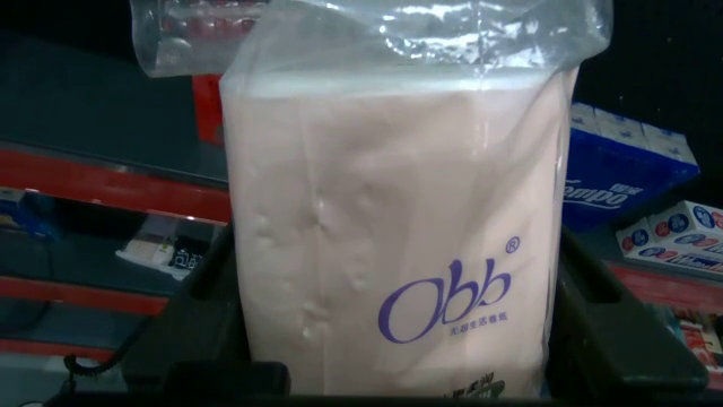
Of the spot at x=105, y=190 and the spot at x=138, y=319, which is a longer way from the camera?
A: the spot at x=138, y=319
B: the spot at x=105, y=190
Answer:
A
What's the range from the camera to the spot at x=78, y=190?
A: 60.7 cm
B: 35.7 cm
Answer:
B
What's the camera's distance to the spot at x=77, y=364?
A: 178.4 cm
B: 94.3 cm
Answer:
B
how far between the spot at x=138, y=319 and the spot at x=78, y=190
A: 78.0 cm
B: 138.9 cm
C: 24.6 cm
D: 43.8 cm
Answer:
A
